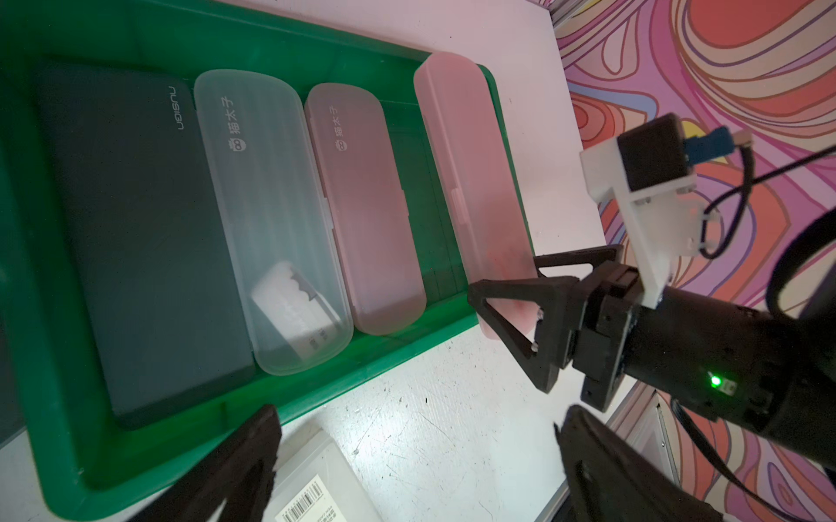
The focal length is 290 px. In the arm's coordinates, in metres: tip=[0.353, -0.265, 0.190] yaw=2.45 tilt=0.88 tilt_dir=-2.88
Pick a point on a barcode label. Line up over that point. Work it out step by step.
Barcode label: at (311, 506)
Where the gripper would land: (305, 367)
Gap right in the image: about 0.013 m
Gap up in the image: about -0.089 m
Image right, in the arm's axes = (cos(yaw), sin(yaw)) = (cos(2.45), sin(2.45)) = (-0.770, 0.638)
Image up, in the arm's axes = (-sin(yaw), cos(yaw)) = (-0.638, -0.770)
Move = gap right * image right + gap up * image up = 0.013 * (-0.770, 0.638) + (-0.089) * (-0.638, -0.770) = (0.047, 0.077) m
Target = tip + move = (0.353, -0.265) + (0.047, 0.077) = (0.400, -0.188) m
Distance to move = sqrt(0.047^2 + 0.077^2) = 0.090 m
Lined up before the move (within 0.02 m)? 0.090 >= 0.02, so no
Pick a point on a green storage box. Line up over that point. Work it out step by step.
Green storage box: at (102, 466)
Where the gripper would land: (305, 367)
Gap right in the image: about -0.094 m
Gap up in the image: about -0.031 m
Image right, in the arm's axes = (cos(yaw), sin(yaw)) = (cos(2.45), sin(2.45)) = (-0.770, 0.638)
Image up, in the arm's axes = (-sin(yaw), cos(yaw)) = (-0.638, -0.770)
Move = gap right * image right + gap up * image up = -0.094 * (-0.770, 0.638) + (-0.031) * (-0.638, -0.770) = (0.092, -0.036) m
Target = tip + move = (0.353, -0.265) + (0.092, -0.036) = (0.445, -0.301) m
Distance to move = sqrt(0.092^2 + (-0.036)^2) = 0.099 m
Lined up before the move (within 0.02 m)? 0.099 >= 0.02, so no
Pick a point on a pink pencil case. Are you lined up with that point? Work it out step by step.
Pink pencil case: at (451, 84)
Where the gripper would land: (305, 367)
Gap right in the image: about 0.074 m
Gap up in the image: about 0.201 m
Image right, in the arm's axes = (cos(yaw), sin(yaw)) = (cos(2.45), sin(2.45)) = (-0.770, 0.638)
Image up, in the arm's axes = (-sin(yaw), cos(yaw)) = (-0.638, -0.770)
Move = gap right * image right + gap up * image up = 0.074 * (-0.770, 0.638) + 0.201 * (-0.638, -0.770) = (-0.185, -0.108) m
Target = tip + move = (0.353, -0.265) + (-0.185, -0.108) = (0.168, -0.373) m
Distance to move = sqrt((-0.185)^2 + (-0.108)^2) = 0.214 m
Lined up (within 0.02 m)? 0.214 >= 0.02, so no
